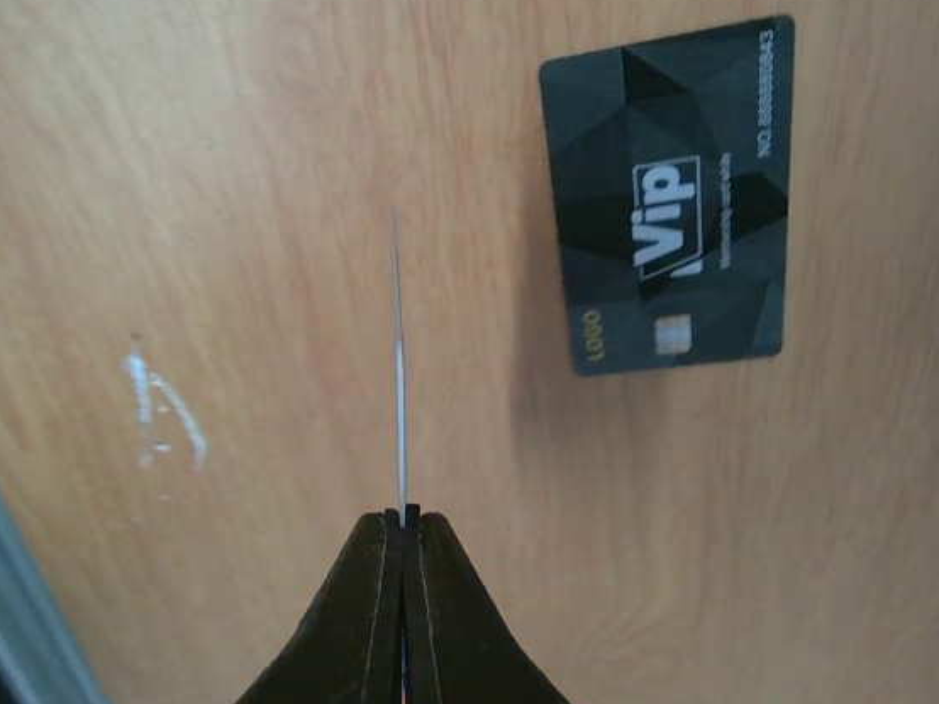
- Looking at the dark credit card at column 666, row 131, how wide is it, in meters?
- around 0.053m
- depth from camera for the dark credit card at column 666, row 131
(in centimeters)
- around 15.3cm
